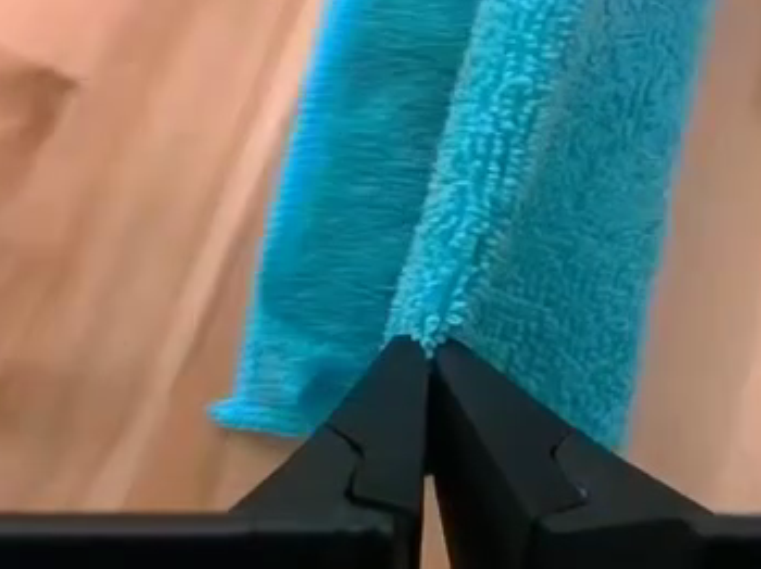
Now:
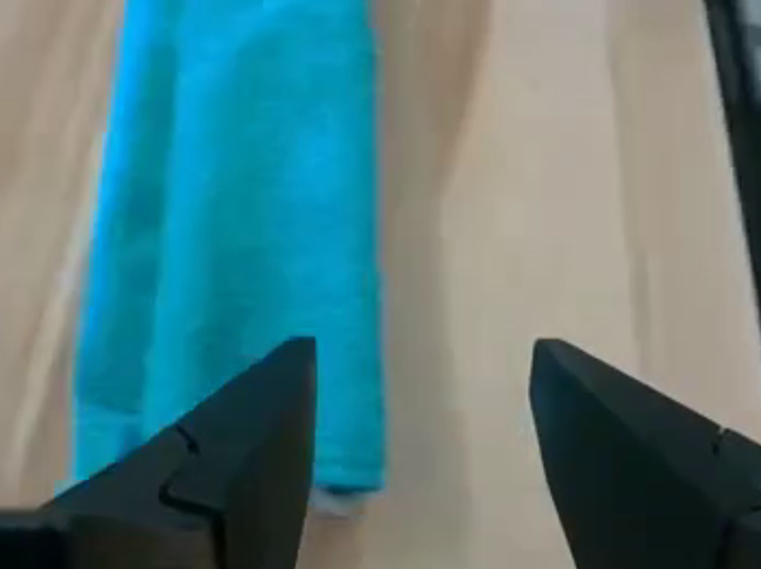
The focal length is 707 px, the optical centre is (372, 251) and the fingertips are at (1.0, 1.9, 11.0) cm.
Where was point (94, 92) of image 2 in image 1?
out of view
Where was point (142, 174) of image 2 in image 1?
[381, 21]
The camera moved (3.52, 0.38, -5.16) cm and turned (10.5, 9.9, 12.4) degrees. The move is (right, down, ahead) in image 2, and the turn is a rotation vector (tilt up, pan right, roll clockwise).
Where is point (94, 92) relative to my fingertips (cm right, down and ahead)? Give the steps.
Match in image 1: out of view, so can't triangulate
Estimated depth ~ 23.2 cm
Right of the camera = (x - centre x) * depth / focal length = (94 - 372) * 23.2 / 707 = -9.1 cm
Down from the camera = (y - centre y) * depth / focal length = (92 - 251) * 23.2 / 707 = -5.2 cm
From the fingertips = (right, down, depth) - fingertips = (-9.1, -5.2, 23.2) - (1.0, 1.9, 11.0) = (-10.1, -7.1, 12.2) cm
Would closing now pinch that exact spot? no
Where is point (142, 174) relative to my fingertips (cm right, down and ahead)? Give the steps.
Match in image 1: (381, 21)
Lens distortion: small
With the camera's turn undone = (381, 21) rotated by (-10.5, -9.9, -12.4) degrees = (226, 171)
Shift in x = 226 - 142 = 84 px
Pixels from centre = 226 - 372 = -146 px
Depth = (focal length * move right - pixels from centre * move ahead) / shift = (707 * 3.52 - (-146) * (-5.16)) / 84 = (2488.64 - 753.36) / 84 = 1735.28 / 84 = 20.7 cm
Right of the camera = (x - centre x) * depth / focal length = (142 - 372) * 20.7 / 707 = -6.7 cm
Down from the camera = (y - centre y) * depth / focal length = (174 - 251) * 20.7 / 707 = -2.3 cm
From the fingertips = (right, down, depth) - fingertips = (-6.7, -2.3, 20.7) - (1.0, 1.9, 11.0) = (-7.7, -4.2, 9.7) cm
Would closing now pinch that exact spot? no
